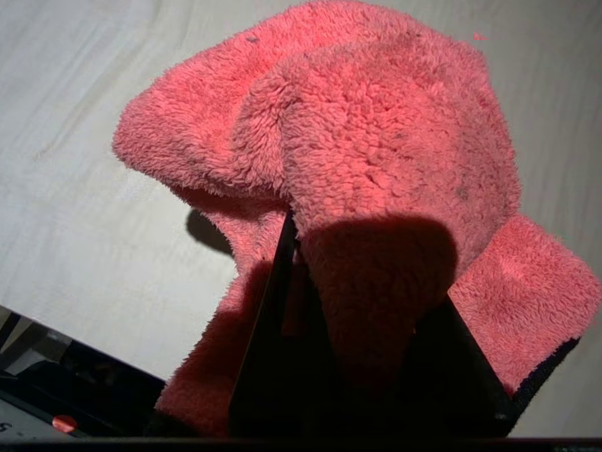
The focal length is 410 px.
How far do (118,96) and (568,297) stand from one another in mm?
277

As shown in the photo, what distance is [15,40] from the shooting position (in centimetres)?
27.3

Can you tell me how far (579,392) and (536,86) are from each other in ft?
0.720

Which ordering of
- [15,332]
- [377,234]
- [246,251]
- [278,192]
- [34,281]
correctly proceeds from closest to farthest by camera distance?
[377,234]
[278,192]
[246,251]
[34,281]
[15,332]

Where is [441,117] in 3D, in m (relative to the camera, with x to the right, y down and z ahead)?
(0.028, -0.022, 0.081)

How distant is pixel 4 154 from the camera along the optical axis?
263mm

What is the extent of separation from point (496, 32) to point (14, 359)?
36.73 inches

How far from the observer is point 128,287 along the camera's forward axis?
257 millimetres

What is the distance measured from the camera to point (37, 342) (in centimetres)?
78.5

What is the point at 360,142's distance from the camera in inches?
3.06

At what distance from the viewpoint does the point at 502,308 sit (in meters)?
0.110

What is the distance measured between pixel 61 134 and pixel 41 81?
39mm

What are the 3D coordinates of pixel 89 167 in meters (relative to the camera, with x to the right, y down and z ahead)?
(-0.137, -0.038, 0.265)

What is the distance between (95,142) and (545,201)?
1.024 feet

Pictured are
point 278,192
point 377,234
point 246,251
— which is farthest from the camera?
point 246,251

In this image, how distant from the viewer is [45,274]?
0.254m

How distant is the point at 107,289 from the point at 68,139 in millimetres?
102

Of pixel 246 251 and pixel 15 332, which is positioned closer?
pixel 246 251

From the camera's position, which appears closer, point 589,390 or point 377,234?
point 377,234

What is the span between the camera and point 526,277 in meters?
0.113

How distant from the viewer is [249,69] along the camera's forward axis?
108mm

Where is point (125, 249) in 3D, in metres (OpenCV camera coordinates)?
(-0.112, 0.015, 0.260)

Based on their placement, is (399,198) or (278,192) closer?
(399,198)
